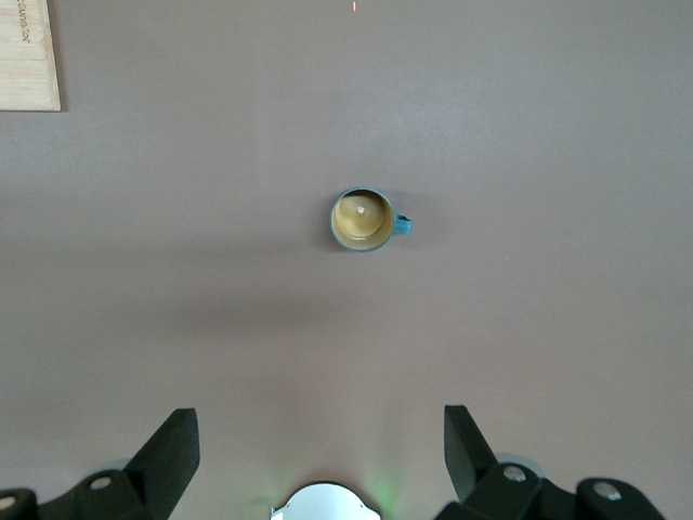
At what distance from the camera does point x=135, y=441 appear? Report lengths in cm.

approximately 70.6 cm

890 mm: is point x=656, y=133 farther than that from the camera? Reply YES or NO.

NO

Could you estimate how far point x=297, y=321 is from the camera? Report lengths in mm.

approximately 657 mm

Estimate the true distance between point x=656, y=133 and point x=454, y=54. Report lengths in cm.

approximately 31.0 cm

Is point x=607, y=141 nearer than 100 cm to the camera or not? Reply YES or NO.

YES

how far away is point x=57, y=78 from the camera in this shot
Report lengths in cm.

approximately 58.8 cm

